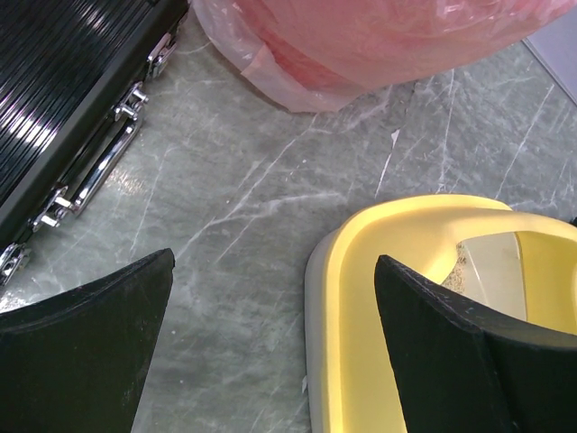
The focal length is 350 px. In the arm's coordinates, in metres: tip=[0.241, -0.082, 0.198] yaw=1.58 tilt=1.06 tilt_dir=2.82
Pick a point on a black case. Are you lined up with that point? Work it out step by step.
Black case: pixel (78, 58)
Spot straight below the gripper: (177, 253)
Offset right in the picture ≈ -0.082 m
Offset up in the picture ≈ 0.129 m
Picture right, in the arm's axes = (cos(yaw), sin(yaw)) = (cos(1.58), sin(1.58)) = (-0.009, 1.000)
Picture up, in the arm's axes = (-sin(yaw), cos(yaw)) = (-1.000, -0.009)
Move = offset right × picture right + offset up × picture up = -0.082 × (-0.009, 1.000) + 0.129 × (-1.000, -0.009) = (-0.128, -0.083) m
Goal = tip + move = (0.241, -0.082) + (-0.128, -0.083) = (0.113, -0.165) m
Distance to move = √((-0.128)² + (-0.083)²) = 0.153 m
Lined up (within 0.02 m)? 0.153 ≥ 0.02, so no
